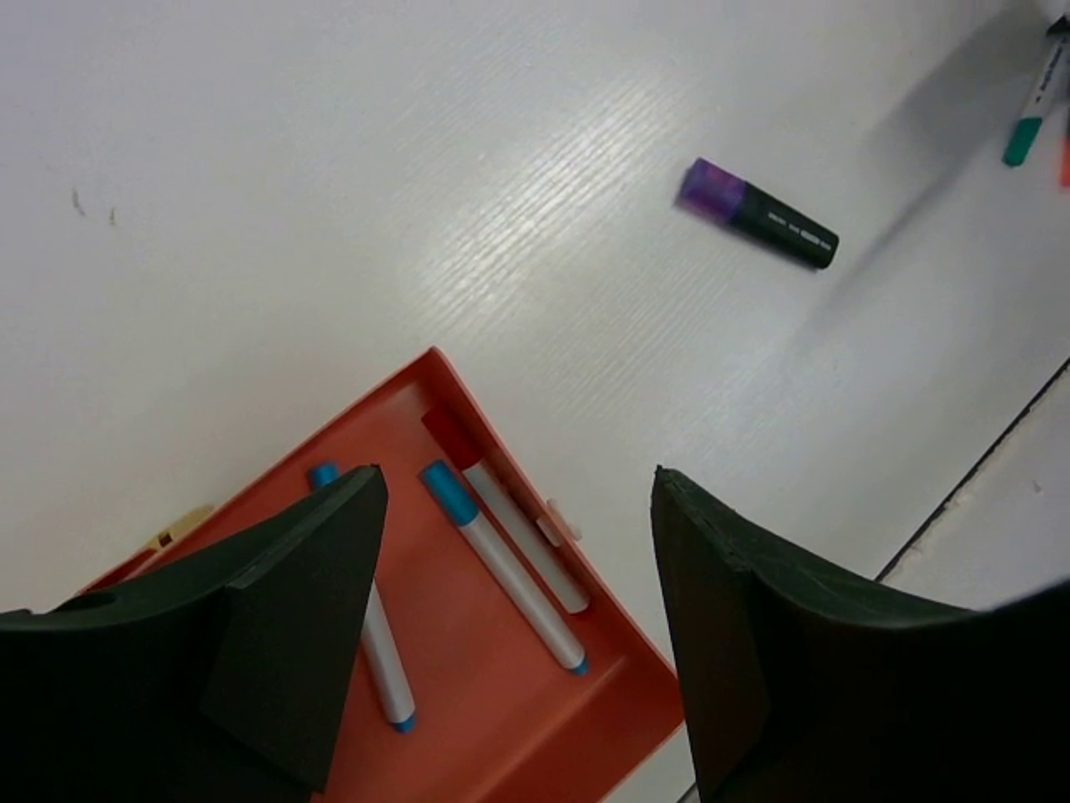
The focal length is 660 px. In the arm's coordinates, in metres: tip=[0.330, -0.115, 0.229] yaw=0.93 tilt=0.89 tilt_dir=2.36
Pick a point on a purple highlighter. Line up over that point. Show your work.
Purple highlighter: pixel (714, 193)
Going straight down, the gripper lands at: (467, 447)
Error right in the image: about 0.147 m
Error up in the image: about 0.141 m
Image right, in the arm's axes = (cos(yaw), sin(yaw)) = (cos(0.93), sin(0.93)) = (0.598, 0.802)
Image up, in the arm's axes = (-sin(yaw), cos(yaw)) = (-0.802, 0.598)
Move = error right * image right + error up * image up = 0.147 * (0.598, 0.802) + 0.141 * (-0.802, 0.598) = (-0.025, 0.202) m
Goal = tip + move = (0.330, -0.115) + (-0.025, 0.202) = (0.305, 0.087) m
Distance to move = sqrt((-0.025)^2 + 0.202^2) = 0.204 m
Already lined up (within 0.02 m)? 0.204 >= 0.02, so no
